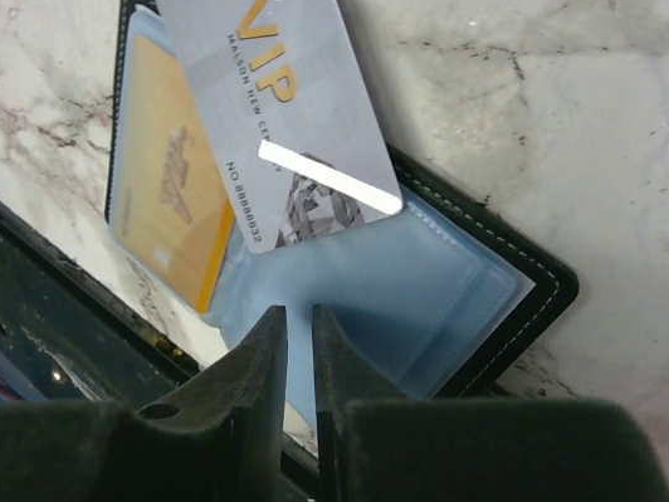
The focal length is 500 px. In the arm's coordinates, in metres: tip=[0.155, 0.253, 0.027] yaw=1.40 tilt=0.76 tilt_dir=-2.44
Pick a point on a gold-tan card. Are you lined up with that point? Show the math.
Gold-tan card: at (171, 218)
Going straight down, the gripper lands at: (308, 310)
Gap right in the picture: about -0.059 m
Gap up in the picture: about 0.019 m
Picture right, in the arm's axes = (cos(yaw), sin(yaw)) = (cos(1.40), sin(1.40)) = (0.170, 0.985)
Picture up, in the arm's axes = (-sin(yaw), cos(yaw)) = (-0.985, 0.170)
Move = gap right * picture right + gap up * picture up = -0.059 * (0.170, 0.985) + 0.019 * (-0.985, 0.170) = (-0.029, -0.055) m
Goal = tip + move = (0.155, 0.253) + (-0.029, -0.055) = (0.126, 0.198) m
Length of the move = sqrt((-0.029)^2 + (-0.055)^2) = 0.062 m
Lined up (within 0.02 m)? 0.062 >= 0.02, so no
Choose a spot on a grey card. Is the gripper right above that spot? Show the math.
Grey card: at (253, 19)
Going straight down, the gripper lands at: (308, 310)
Gap right in the picture: about -0.015 m
Gap up in the picture: about 0.083 m
Picture right, in the arm's axes = (cos(yaw), sin(yaw)) = (cos(1.40), sin(1.40)) = (0.170, 0.985)
Picture up, in the arm's axes = (-sin(yaw), cos(yaw)) = (-0.985, 0.170)
Move = gap right * picture right + gap up * picture up = -0.015 * (0.170, 0.985) + 0.083 * (-0.985, 0.170) = (-0.084, -0.001) m
Goal = tip + move = (0.155, 0.253) + (-0.084, -0.001) = (0.071, 0.252) m
Length of the move = sqrt((-0.084)^2 + (-0.001)^2) = 0.084 m
Lined up (within 0.02 m)? 0.084 >= 0.02, so no
